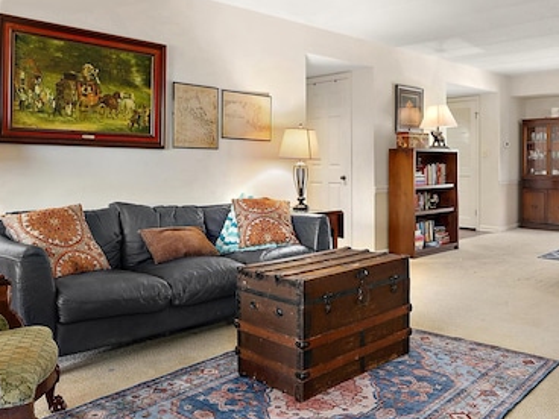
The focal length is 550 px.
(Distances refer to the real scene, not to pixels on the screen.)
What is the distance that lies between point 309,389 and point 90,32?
2.89m

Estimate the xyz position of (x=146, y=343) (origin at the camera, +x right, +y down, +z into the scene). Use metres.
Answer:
(-0.78, 0.80, 3.41)

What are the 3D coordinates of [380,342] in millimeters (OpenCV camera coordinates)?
(533, 693, 2873)

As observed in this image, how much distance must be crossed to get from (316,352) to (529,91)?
7159mm

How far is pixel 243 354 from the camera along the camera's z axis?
281cm

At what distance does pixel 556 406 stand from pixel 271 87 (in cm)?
360

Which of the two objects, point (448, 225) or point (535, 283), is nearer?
point (535, 283)

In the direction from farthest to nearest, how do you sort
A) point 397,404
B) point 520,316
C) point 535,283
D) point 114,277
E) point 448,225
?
point 448,225, point 535,283, point 520,316, point 114,277, point 397,404

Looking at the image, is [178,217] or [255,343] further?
[178,217]

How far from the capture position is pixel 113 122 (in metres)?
4.10

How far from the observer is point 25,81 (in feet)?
12.2

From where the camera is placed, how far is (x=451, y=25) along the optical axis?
527cm

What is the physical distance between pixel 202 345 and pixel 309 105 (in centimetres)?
409

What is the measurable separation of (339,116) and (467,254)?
223cm

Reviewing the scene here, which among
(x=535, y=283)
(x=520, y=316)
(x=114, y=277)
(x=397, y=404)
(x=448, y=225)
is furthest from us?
(x=448, y=225)

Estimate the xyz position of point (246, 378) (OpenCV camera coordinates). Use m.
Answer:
(-0.15, 0.83, 2.78)

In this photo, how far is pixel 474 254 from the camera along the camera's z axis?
6.37m

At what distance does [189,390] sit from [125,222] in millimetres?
1513

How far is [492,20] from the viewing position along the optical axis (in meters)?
5.10

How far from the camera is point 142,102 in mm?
4234

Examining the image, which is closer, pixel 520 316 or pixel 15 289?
pixel 15 289

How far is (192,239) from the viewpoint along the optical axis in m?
3.84

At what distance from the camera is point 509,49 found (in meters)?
6.37
